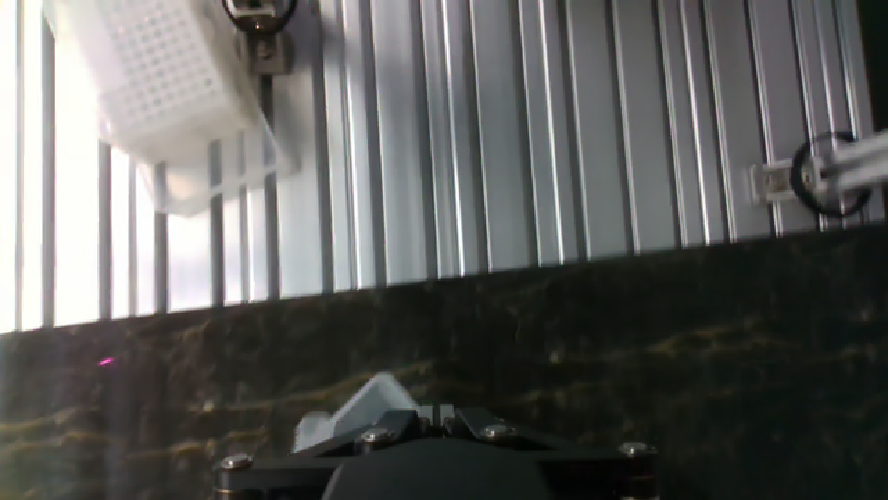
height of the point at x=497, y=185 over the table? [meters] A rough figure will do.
0.00 meters
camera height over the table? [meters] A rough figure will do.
0.47 meters
